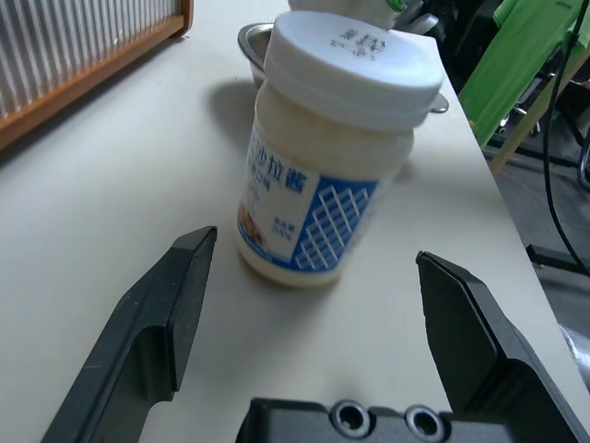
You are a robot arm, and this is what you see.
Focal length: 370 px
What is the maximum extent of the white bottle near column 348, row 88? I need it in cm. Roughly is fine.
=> 11 cm
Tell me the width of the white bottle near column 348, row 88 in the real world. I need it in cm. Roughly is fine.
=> 5 cm
